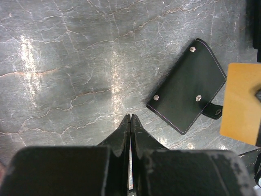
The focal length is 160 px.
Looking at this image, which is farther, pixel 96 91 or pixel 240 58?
pixel 240 58

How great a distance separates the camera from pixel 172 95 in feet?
0.639

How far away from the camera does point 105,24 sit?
156 millimetres

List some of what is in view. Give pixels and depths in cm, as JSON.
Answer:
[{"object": "orange panel", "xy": [242, 104], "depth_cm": 16.1}, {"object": "wallet", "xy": [185, 96], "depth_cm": 20.4}]

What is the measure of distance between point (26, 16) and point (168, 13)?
0.456ft

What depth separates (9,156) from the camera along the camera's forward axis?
0.528 feet

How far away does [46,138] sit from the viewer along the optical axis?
169 millimetres

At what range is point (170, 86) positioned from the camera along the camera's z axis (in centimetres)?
19.2

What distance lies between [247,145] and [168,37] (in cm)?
29.5

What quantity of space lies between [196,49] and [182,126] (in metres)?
0.103

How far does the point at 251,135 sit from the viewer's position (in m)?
0.165

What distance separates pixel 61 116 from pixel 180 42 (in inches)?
6.36

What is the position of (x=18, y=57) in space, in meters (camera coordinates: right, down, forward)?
(-0.100, -0.035, 0.138)

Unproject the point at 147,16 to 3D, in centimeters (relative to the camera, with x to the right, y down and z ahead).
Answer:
(1.6, -8.7, 16.8)

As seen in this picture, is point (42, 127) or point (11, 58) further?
point (42, 127)

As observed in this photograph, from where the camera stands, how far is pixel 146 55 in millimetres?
182

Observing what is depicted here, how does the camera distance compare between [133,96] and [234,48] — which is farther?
[234,48]

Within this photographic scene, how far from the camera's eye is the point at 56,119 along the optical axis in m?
0.167
